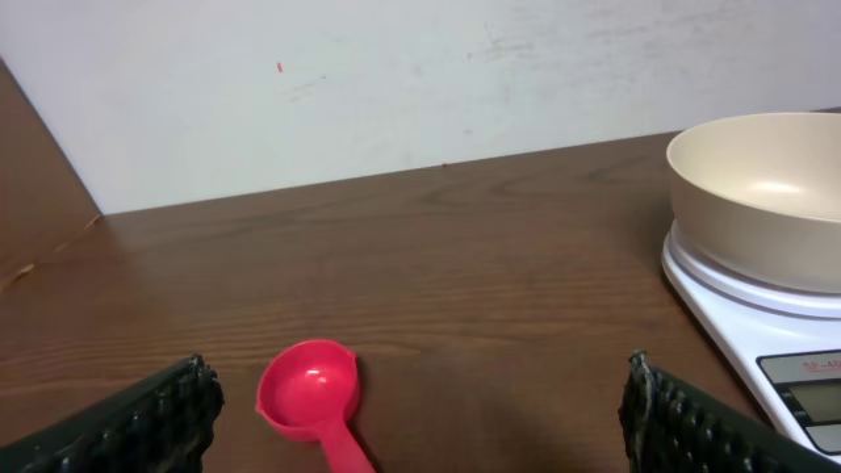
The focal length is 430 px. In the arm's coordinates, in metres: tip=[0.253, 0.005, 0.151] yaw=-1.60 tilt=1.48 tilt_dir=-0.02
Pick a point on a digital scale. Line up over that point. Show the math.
Digital scale: at (772, 326)
Where the gripper would land: below the picture
Gap right in the picture ≈ 0.195 m
Gap up in the picture ≈ 0.129 m
Picture right, in the arm's axes = (cos(yaw), sin(yaw)) = (cos(-1.60), sin(-1.60)) = (-0.029, -1.000)
Picture up, in the arm's axes = (-sin(yaw), cos(yaw)) = (1.000, -0.029)
Move = gap right × picture right + gap up × picture up = 0.195 × (-0.029, -1.000) + 0.129 × (1.000, -0.029) = (0.123, -0.199) m
Goal = tip + move = (0.253, 0.005) + (0.123, -0.199) = (0.376, -0.194) m
Distance to move = √(0.123² + (-0.199)²) = 0.234 m
Already lined up (within 0.02 m)? 0.234 ≥ 0.02, so no
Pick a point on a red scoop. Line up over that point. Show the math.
Red scoop: at (308, 389)
Where the gripper would land: below the picture
Gap right in the picture ≈ -0.104 m
Gap up in the picture ≈ 0.131 m
Picture right, in the arm's axes = (cos(yaw), sin(yaw)) = (cos(-1.60), sin(-1.60)) = (-0.029, -1.000)
Picture up, in the arm's axes = (-sin(yaw), cos(yaw)) = (1.000, -0.029)
Move = gap right × picture right + gap up × picture up = -0.104 × (-0.029, -1.000) + 0.131 × (1.000, -0.029) = (0.134, 0.100) m
Goal = tip + move = (0.253, 0.005) + (0.134, 0.100) = (0.387, 0.105) m
Distance to move = √(0.134² + 0.100²) = 0.167 m
Already lined up (within 0.02 m)? 0.167 ≥ 0.02, so no
